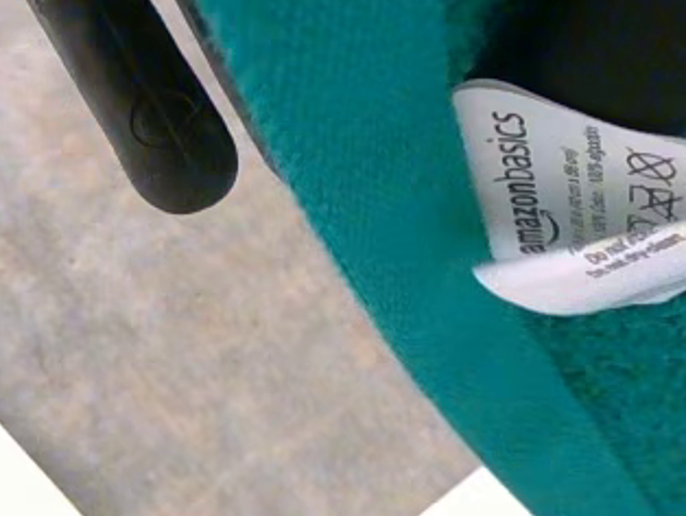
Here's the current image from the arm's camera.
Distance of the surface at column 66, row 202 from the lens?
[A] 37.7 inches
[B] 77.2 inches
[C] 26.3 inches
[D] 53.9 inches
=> C
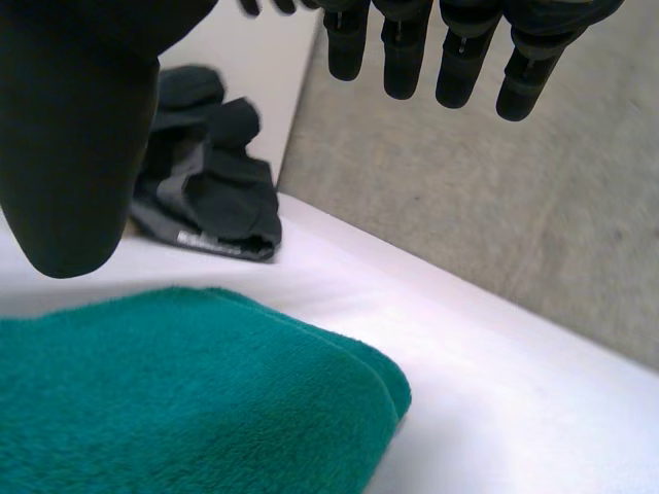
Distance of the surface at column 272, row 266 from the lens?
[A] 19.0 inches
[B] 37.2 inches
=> A
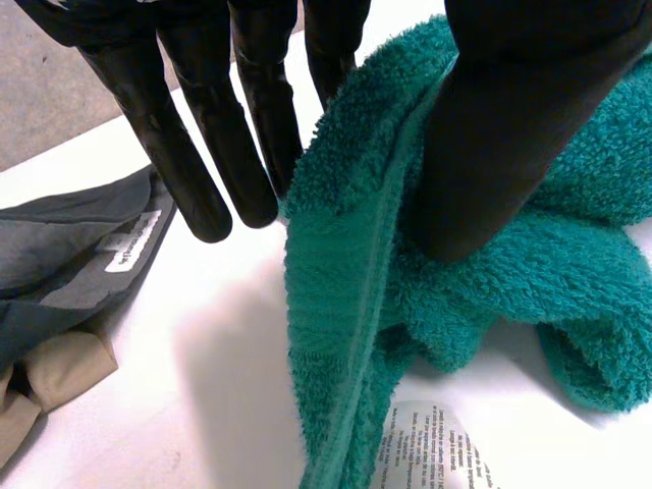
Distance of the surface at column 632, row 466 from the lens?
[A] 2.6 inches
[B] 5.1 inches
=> B
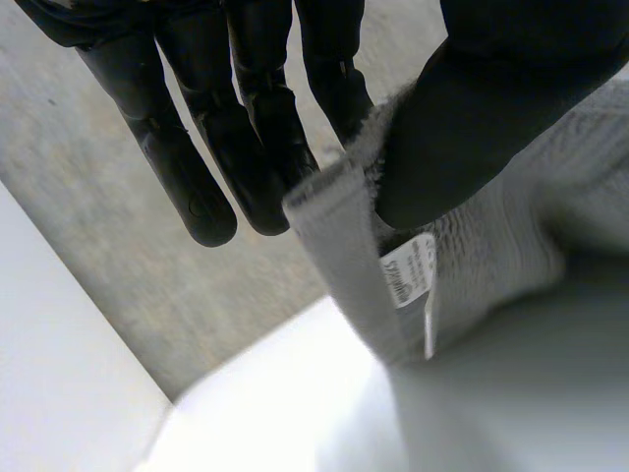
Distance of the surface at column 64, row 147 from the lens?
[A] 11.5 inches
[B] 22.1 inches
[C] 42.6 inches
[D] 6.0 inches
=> B
